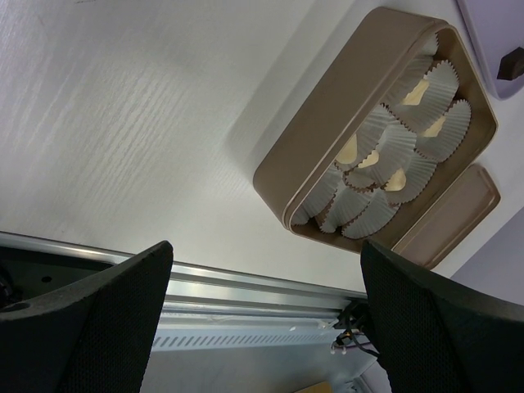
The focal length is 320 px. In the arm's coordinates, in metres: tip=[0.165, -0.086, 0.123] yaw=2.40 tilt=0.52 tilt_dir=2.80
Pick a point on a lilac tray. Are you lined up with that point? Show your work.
Lilac tray: pixel (494, 20)
Spot straight below the gripper: (187, 134)
Gap right in the picture ≈ 0.306 m
Gap up in the picture ≈ 0.045 m
Picture right, in the arm's axes = (cos(yaw), sin(yaw)) = (cos(2.40), sin(2.40)) = (-0.737, 0.675)
Picture up, in the arm's axes = (-sin(yaw), cos(yaw)) = (-0.675, -0.737)
Move = gap right * picture right + gap up * picture up = 0.306 * (-0.737, 0.675) + 0.045 * (-0.675, -0.737) = (-0.256, 0.173) m
New position = tip + move = (0.165, -0.086) + (-0.256, 0.173) = (-0.091, 0.087) m
Distance to move = sqrt((-0.256)^2 + 0.173^2) = 0.309 m
Lined up (within 0.02 m)? 0.309 >= 0.02, so no
